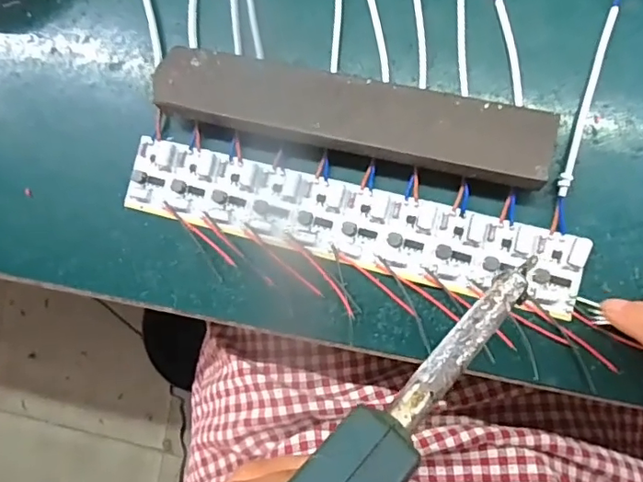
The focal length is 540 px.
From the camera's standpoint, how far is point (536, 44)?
0.893ft

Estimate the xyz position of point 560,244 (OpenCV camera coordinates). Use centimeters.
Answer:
(11.7, 0.2, 26.4)

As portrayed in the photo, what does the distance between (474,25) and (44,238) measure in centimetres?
26.6

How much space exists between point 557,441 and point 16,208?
355mm

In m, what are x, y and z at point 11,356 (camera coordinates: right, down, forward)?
(-0.630, 0.234, 1.109)

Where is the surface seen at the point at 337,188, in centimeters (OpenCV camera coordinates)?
(0.8, -2.8, 28.4)

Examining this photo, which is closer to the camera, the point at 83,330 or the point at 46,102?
the point at 46,102

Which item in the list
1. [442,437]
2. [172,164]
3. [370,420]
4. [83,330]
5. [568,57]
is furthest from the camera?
[83,330]

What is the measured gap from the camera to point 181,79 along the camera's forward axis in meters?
0.280

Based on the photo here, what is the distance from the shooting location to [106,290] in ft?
1.009

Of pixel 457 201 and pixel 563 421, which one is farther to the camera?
pixel 563 421

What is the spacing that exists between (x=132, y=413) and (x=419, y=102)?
3.343 feet

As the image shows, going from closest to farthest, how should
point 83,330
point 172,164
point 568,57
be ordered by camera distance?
point 568,57 < point 172,164 < point 83,330

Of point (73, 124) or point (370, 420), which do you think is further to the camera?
point (73, 124)

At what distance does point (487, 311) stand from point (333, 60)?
0.159 metres

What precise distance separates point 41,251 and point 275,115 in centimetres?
16.3

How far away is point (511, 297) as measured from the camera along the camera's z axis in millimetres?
212

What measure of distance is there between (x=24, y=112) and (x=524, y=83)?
0.282 meters

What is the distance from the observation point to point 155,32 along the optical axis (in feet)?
1.017

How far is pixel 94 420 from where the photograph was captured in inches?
43.12

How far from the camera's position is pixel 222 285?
0.965 feet

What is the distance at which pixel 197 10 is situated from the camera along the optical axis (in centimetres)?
30.5

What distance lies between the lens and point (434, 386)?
0.191 m
